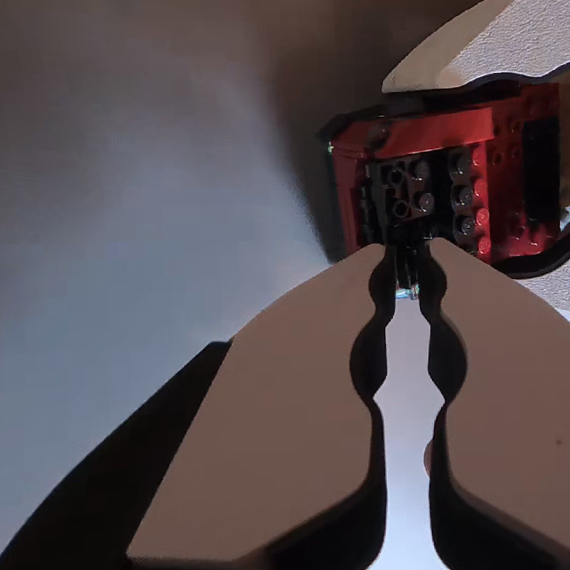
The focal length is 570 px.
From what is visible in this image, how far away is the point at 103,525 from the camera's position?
73mm

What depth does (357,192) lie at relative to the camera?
0.473 ft

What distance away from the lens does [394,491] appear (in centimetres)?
20.3

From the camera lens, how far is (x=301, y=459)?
7.6 cm

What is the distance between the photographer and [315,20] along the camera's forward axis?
16.0 centimetres

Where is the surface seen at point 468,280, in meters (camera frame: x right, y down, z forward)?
(0.037, -0.001, 0.106)

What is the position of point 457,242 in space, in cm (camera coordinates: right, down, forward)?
(4.6, -1.1, 14.3)

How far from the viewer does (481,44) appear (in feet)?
0.44

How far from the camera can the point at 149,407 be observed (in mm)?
90

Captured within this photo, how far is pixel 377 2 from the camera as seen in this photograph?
166 mm

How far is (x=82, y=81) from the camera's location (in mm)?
144
